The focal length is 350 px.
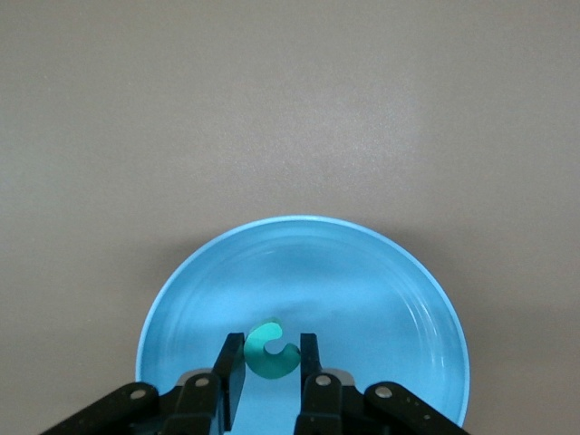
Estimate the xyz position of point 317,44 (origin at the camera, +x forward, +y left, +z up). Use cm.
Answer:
(21.7, -1.5, 11.0)

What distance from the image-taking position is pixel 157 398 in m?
0.112

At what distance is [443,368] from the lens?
211 millimetres

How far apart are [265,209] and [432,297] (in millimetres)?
114

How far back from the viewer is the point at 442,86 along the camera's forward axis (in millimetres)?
217

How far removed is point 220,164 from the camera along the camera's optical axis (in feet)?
0.734

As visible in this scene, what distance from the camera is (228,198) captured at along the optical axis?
0.225 metres

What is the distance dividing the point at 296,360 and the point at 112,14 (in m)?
0.232

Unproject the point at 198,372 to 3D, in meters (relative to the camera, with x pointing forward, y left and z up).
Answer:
(0.128, 0.035, -0.055)

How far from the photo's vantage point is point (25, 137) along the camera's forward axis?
8.86 inches

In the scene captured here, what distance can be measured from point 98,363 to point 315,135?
0.686 feet

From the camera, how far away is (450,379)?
8.21 inches

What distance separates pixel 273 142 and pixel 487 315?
17.7 centimetres

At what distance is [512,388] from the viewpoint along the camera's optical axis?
22.9 centimetres

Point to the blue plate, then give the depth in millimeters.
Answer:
[362, 289], 220 millimeters
